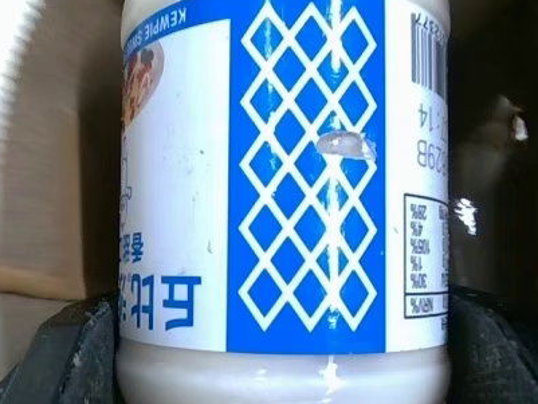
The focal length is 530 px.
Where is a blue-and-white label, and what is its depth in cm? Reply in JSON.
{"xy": [269, 242], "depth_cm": 7.1}
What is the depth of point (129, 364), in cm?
7.9
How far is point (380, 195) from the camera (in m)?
0.073
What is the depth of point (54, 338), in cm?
7.6
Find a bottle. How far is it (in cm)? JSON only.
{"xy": [283, 368], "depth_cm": 6.8}
